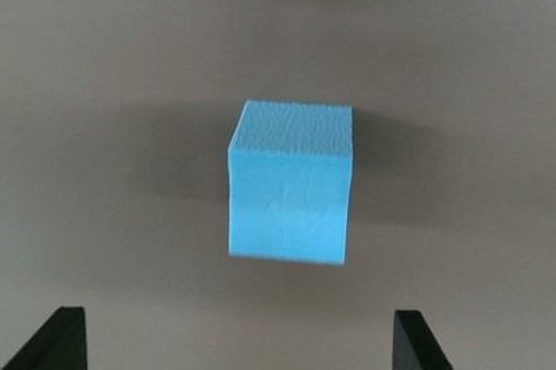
What is the sky-blue block's position relative to the fingertips, in the tool frame? Give it in centimeters. Number only. Positive means left and down and forward. [-1.8, -4.1, +9.2]
